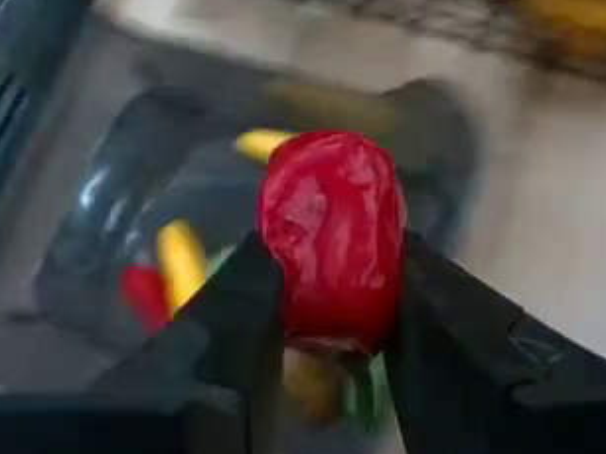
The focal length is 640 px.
Find the distance between the small red pepper at (x=332, y=200) and the camera. Give it in inches. Format: JSON
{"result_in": 4}

